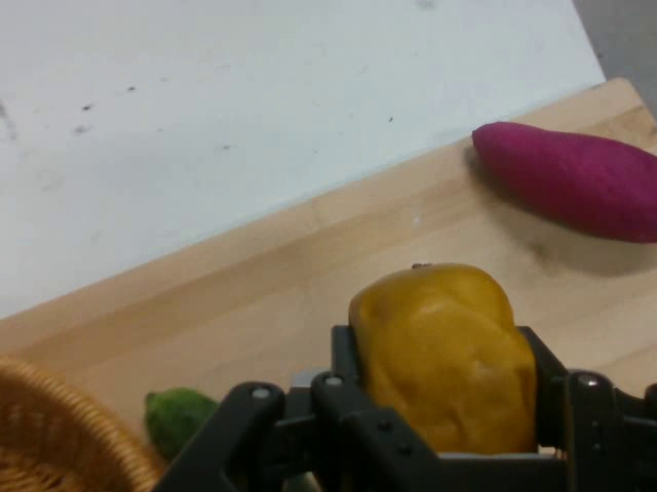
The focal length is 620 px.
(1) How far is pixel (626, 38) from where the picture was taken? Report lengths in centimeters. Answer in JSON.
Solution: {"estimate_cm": 37.6}
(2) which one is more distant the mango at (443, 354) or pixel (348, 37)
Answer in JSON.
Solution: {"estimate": "pixel (348, 37)"}
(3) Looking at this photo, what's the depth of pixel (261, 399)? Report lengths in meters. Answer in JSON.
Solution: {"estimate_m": 0.128}
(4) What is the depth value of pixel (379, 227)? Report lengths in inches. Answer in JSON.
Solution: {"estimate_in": 13.6}
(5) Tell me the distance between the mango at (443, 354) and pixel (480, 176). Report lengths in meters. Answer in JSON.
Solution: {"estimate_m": 0.221}
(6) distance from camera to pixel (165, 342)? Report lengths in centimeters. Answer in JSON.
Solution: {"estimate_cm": 33.2}
